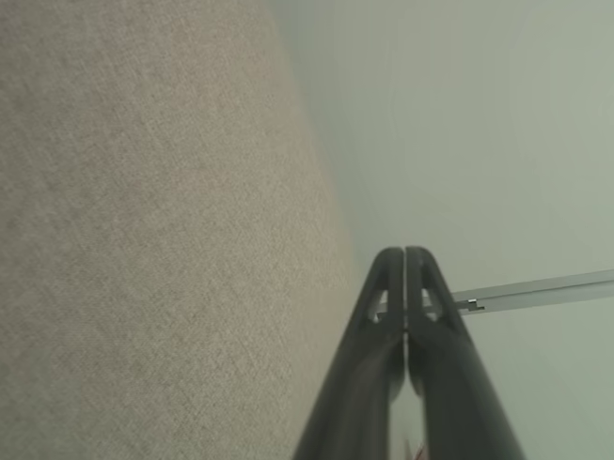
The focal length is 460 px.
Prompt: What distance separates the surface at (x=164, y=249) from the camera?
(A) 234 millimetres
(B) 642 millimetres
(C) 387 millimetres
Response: A

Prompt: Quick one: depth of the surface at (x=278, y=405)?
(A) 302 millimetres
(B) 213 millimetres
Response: A

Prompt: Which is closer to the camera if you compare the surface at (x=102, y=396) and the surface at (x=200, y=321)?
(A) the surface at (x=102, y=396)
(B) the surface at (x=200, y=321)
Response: A

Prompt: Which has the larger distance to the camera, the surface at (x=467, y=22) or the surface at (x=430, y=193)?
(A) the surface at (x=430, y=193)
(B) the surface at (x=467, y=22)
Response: A

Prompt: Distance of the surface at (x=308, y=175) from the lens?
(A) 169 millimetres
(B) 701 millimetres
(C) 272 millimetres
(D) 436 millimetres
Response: D

